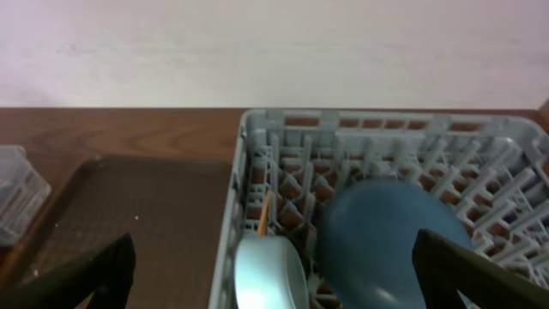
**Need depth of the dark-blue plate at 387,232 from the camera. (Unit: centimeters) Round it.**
~33 cm

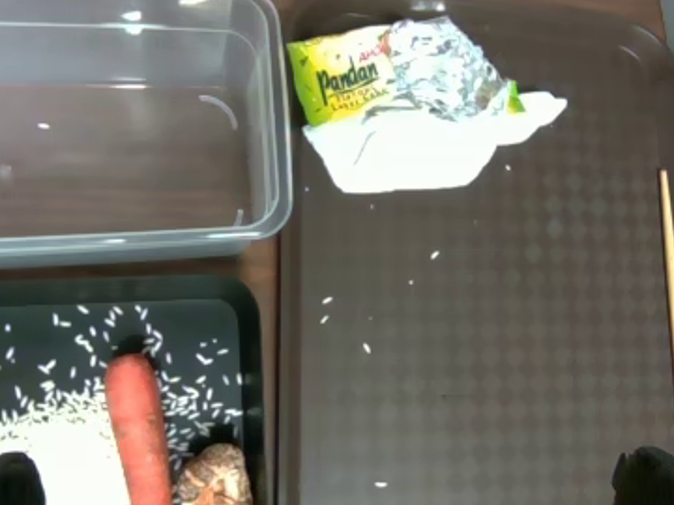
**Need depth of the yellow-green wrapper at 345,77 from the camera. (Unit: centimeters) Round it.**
~40 cm

